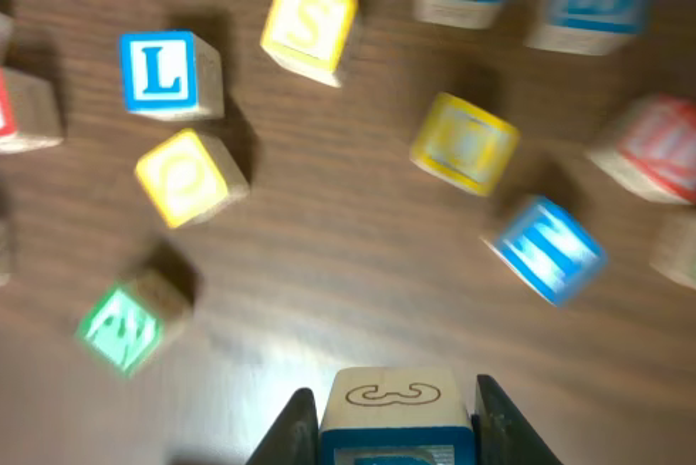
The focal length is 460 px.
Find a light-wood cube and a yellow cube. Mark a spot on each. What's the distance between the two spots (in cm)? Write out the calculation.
Light-wood cube: at (311, 30), depth ≈ 18.3 cm
Yellow cube: at (189, 172), depth ≈ 19.2 cm
Gap across the image ≈ 7.6 cm
Depth gap = 19.2 − 18.3 = 0.9 cm
Straight-line distance = √(gap across the image² + depth gap²) = √(7.6² + 0.9²) = 7.7 cm
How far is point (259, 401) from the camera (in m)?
0.239
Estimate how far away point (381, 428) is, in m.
0.083
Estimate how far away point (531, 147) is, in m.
0.215
